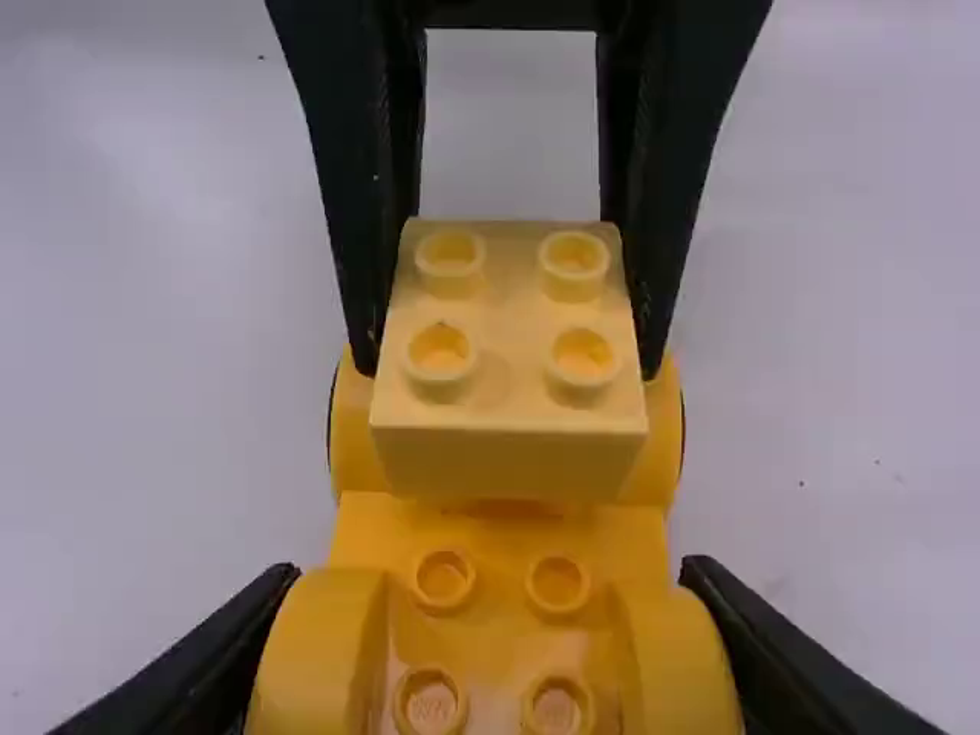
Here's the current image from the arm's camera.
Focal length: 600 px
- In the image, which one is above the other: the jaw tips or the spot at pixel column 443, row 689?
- The jaw tips
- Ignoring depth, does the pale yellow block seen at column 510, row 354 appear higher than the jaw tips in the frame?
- Yes
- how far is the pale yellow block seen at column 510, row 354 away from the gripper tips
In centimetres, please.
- Approximately 4.3 centimetres
